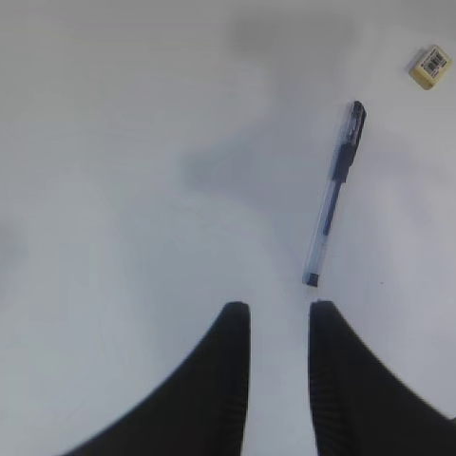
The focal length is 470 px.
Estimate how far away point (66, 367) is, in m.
0.283
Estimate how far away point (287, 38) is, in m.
0.366
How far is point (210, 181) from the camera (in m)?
0.328
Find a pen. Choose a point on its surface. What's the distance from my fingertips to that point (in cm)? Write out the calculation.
Where the fingertips would meet: at (280, 335), depth: about 12.0 cm
Pen: at (352, 132), depth: about 36.0 cm
Ahead = object depth - fingertip depth = 36.0 - 12.0 = 24.0 cm
Right of the fingertips: about 6.0 cm
Down from the fingertips: about -9.4 cm
Straight-line distance = sqrt(ahead^2 + right^2 + down^2) = sqrt(24.0^2 + 6.0^2 + (-9.4)^2) = 26.5 cm
